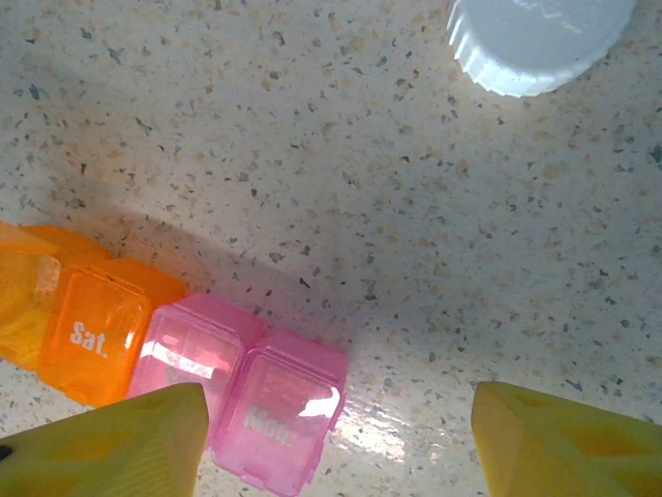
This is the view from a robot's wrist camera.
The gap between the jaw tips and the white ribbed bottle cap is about 99 millimeters.
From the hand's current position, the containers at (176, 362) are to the left.
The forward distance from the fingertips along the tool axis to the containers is 18 millimeters.
